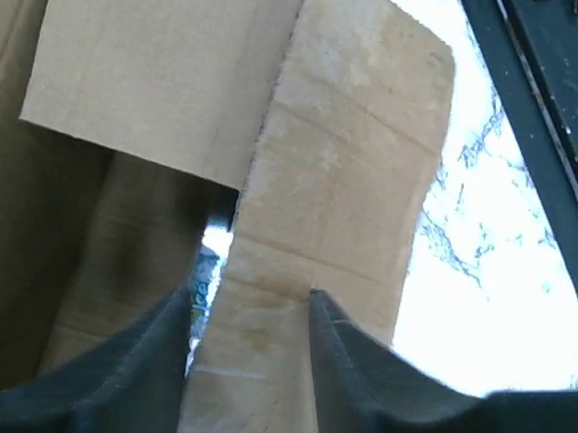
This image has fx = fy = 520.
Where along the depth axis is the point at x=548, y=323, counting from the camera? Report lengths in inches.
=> 14.1
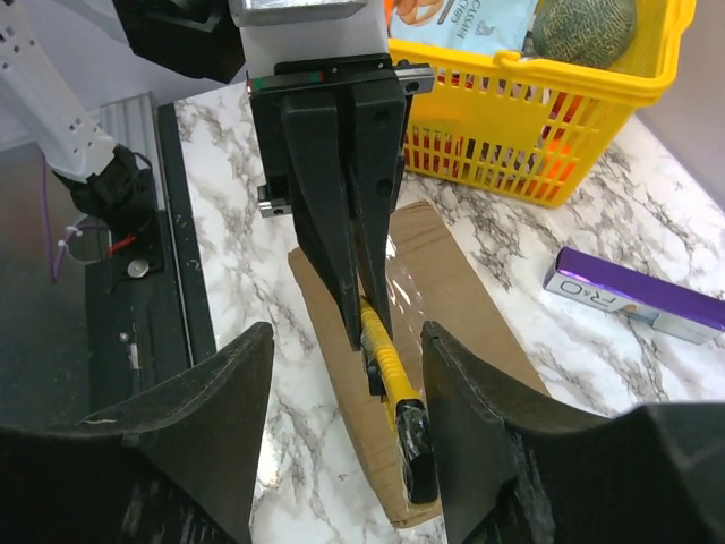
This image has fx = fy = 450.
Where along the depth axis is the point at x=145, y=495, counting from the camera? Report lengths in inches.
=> 2.5
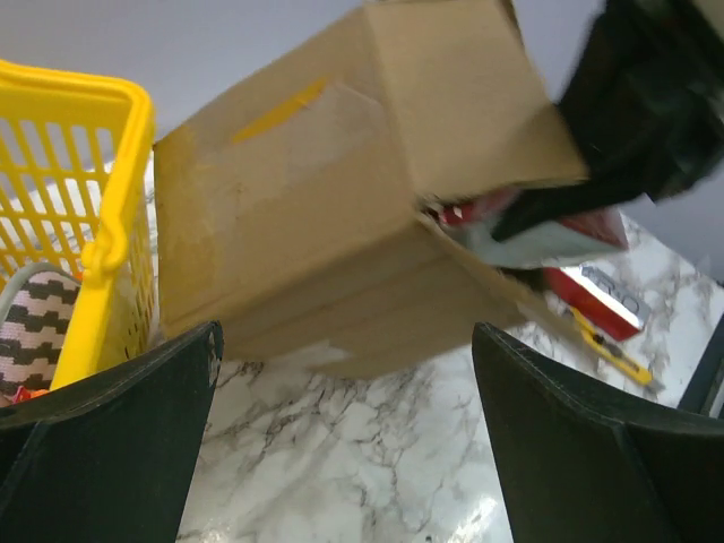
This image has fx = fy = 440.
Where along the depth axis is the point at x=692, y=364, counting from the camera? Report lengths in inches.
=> 22.8
